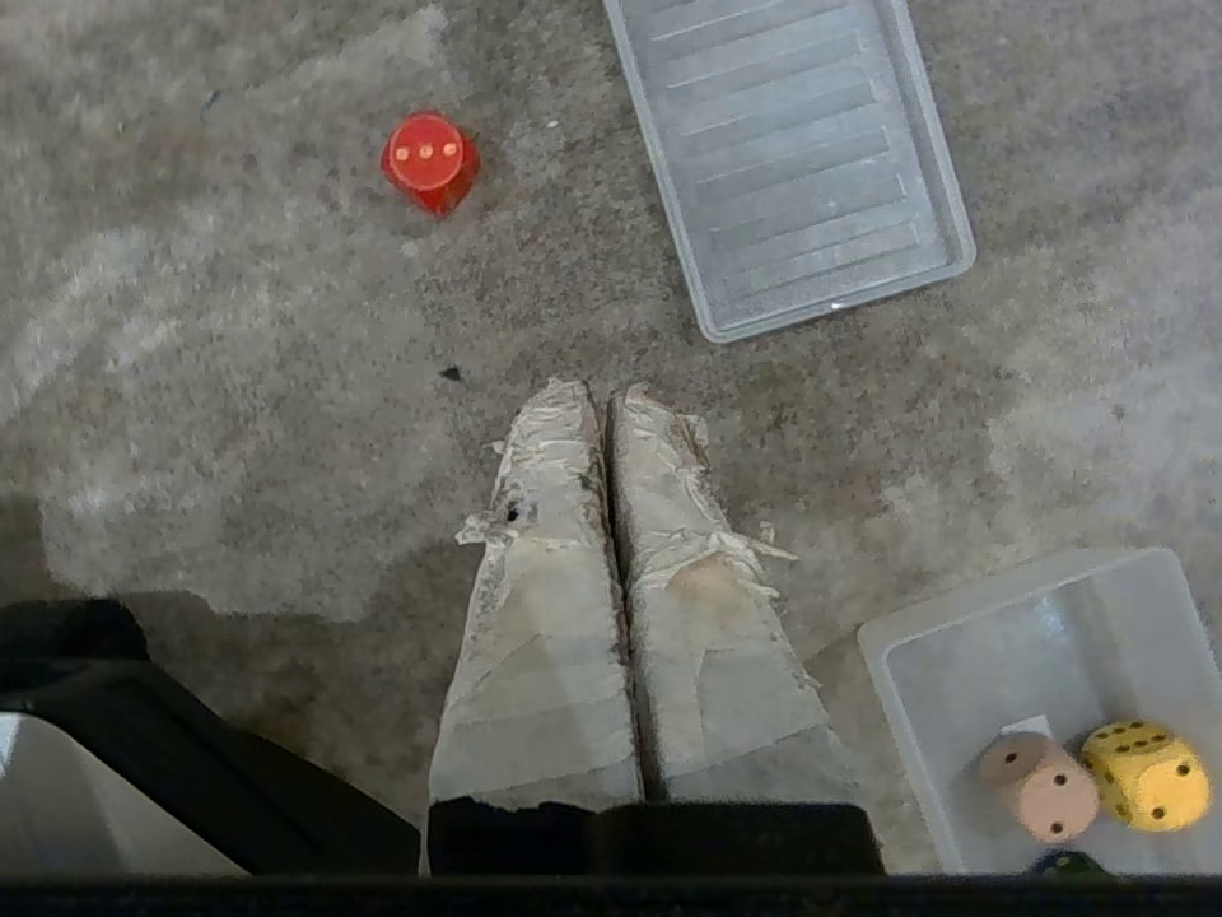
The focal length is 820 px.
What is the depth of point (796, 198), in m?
0.53
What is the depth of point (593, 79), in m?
0.54
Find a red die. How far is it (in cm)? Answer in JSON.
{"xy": [432, 161], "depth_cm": 50.4}
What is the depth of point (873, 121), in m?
0.53
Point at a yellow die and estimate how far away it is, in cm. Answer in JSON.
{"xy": [1144, 766], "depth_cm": 48.2}
